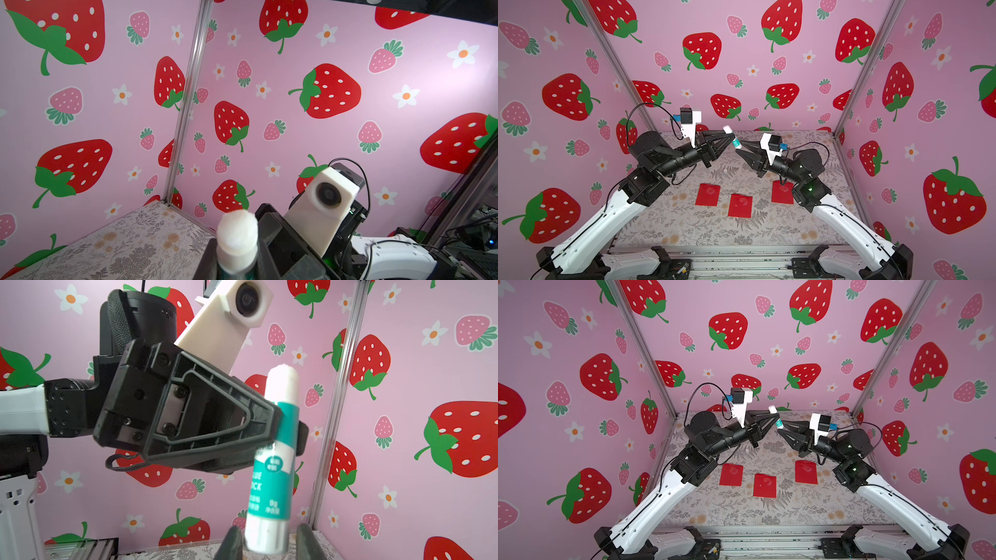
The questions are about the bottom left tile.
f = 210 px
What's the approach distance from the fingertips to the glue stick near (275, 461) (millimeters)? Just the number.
19
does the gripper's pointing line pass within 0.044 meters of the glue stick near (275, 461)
Yes.
